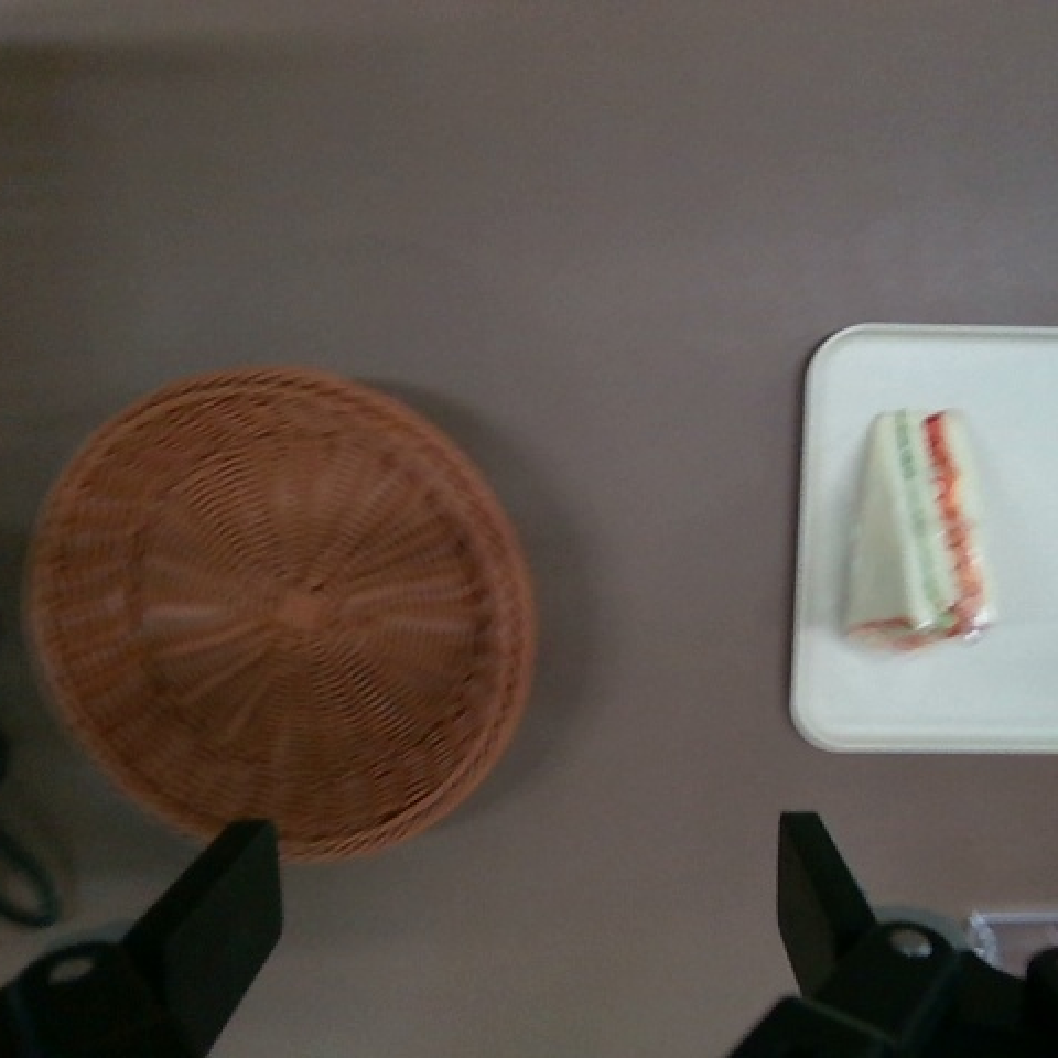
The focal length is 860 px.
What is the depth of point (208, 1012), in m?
0.119
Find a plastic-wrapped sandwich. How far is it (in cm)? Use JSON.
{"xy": [918, 585], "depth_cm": 45.1}
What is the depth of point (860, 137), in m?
0.493
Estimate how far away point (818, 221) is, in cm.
50.1
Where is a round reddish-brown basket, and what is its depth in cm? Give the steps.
Position in the image: (281, 600)
Opposite edges: (34, 551), (531, 669)
Span in pixels = sqrt((531 - 34)^2 + (669 - 551)^2) = 511 px
Real span: about 29.0 cm
Distance = focal length * real span / span in pixels = 860 * 29.0 / 511 = 48.8 cm
